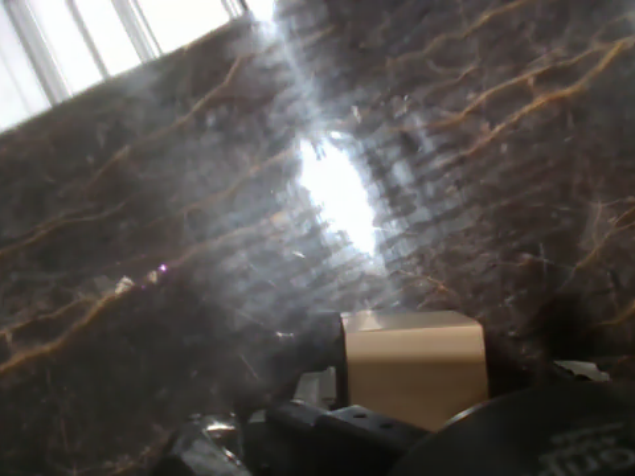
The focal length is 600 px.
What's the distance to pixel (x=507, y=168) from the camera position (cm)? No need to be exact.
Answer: I'd say 27 cm.
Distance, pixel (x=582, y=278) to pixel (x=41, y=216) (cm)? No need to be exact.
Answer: That's roughly 24 cm.
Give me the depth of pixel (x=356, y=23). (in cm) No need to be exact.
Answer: Close to 27 cm.
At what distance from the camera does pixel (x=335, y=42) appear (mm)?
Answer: Approximately 274 mm.
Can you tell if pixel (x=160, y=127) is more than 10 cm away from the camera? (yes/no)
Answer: yes
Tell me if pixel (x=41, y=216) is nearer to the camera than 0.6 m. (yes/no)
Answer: yes
